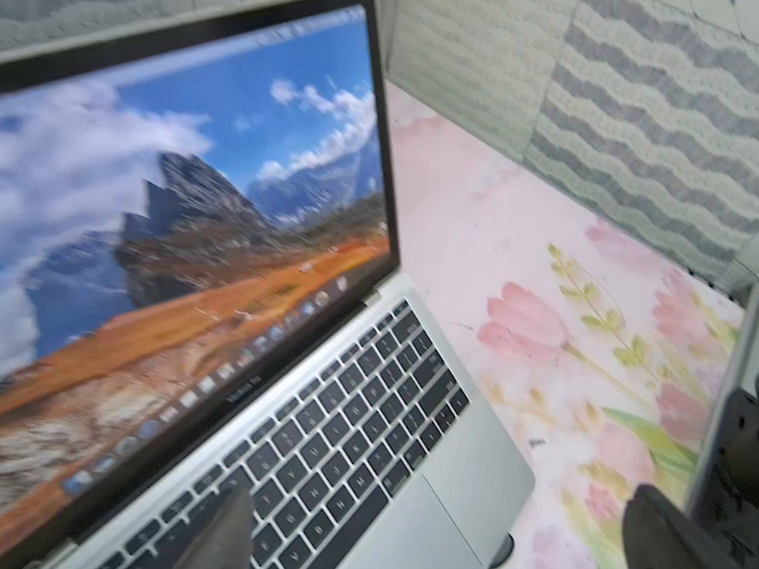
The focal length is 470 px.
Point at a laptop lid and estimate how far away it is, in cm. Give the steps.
Pixel: (81, 232)
Endpoints: (36, 52), (124, 503)
Size in pixels = √((124 − 36)² + (503 − 52)²) = 460 px
True size ≈ 21.5 cm
Distance from the camera = focal length × true size ÷ size in pixels = 470 × 21.5 ÷ 460 = 22.0 cm
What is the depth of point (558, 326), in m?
0.551
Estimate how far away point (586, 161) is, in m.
0.761
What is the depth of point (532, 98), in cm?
76.7
